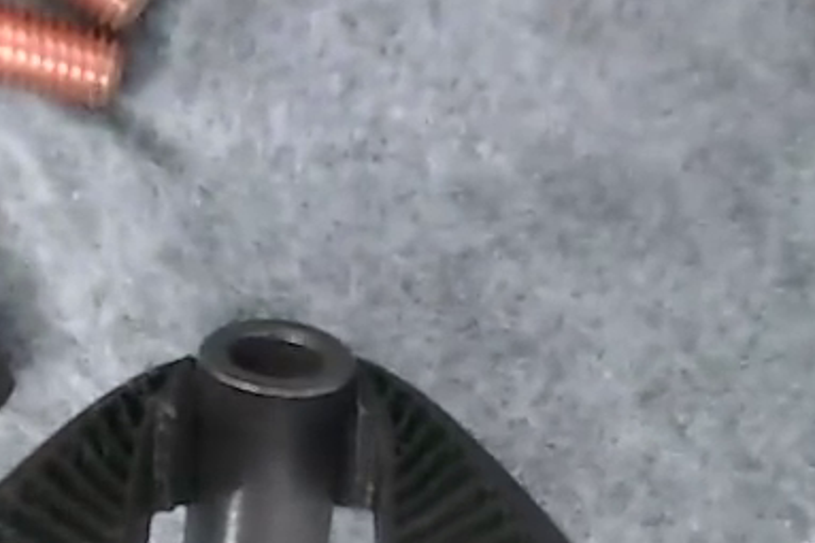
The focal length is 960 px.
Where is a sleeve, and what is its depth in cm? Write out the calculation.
Location: (260, 495)
Edge pixels: (188, 479), (352, 479)
Apparent size = 352 - 188 = 164 px
True size ≈ 2.0 cm
Distance = focal length · true size / apparent size = 960 · 2.0 / 164 = 11.7 cm
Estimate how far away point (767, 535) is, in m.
0.14
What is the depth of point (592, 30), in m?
0.12
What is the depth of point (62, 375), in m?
0.13
